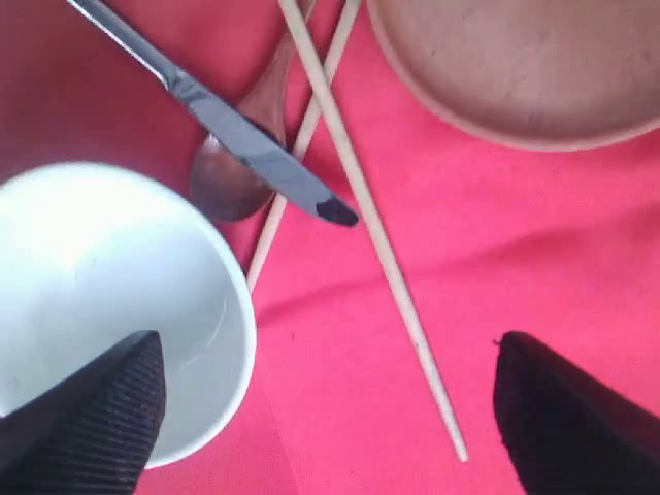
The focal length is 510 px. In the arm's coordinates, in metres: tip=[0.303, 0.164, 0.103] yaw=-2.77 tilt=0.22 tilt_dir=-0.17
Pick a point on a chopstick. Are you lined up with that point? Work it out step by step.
Chopstick: at (373, 225)
Going straight down, the gripper lands at: (370, 237)
Gap right in the image ≈ 0.001 m
Gap up in the image ≈ 0.006 m
Image right, in the arm's axes = (cos(yaw), sin(yaw)) = (cos(-2.77), sin(-2.77)) = (-0.932, -0.363)
Image up, in the arm's axes = (-sin(yaw), cos(yaw)) = (0.363, -0.932)
Move = gap right × image right + gap up × image up = 0.001 × (-0.932, -0.363) + 0.006 × (0.363, -0.932) = (0.001, -0.006) m
Target = tip + move = (0.303, 0.164) + (0.001, -0.006) = (0.304, 0.158) m
Length of the move = √(0.001² + (-0.006)²) = 0.006 m
Lined up (within 0.02 m)? 0.006 < 0.02, so yes
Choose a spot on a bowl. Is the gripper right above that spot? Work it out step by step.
Bowl: at (93, 289)
Going straight down, the gripper lands at: (370, 237)
Gap right in the image ≈ -0.130 m
Gap up in the image ≈ -0.030 m
Image right, in the arm's axes = (cos(yaw), sin(yaw)) = (cos(-2.77), sin(-2.77)) = (-0.932, -0.363)
Image up, in the arm's axes = (-sin(yaw), cos(yaw)) = (0.363, -0.932)
Move = gap right × image right + gap up × image up = -0.130 × (-0.932, -0.363) + (-0.030) × (0.363, -0.932) = (0.110, 0.075) m
Target = tip + move = (0.303, 0.164) + (0.110, 0.075) = (0.413, 0.239) m
Length of the move = √(0.110² + 0.075²) = 0.133 m
Lined up (within 0.02 m)? 0.133 ≥ 0.02, so no
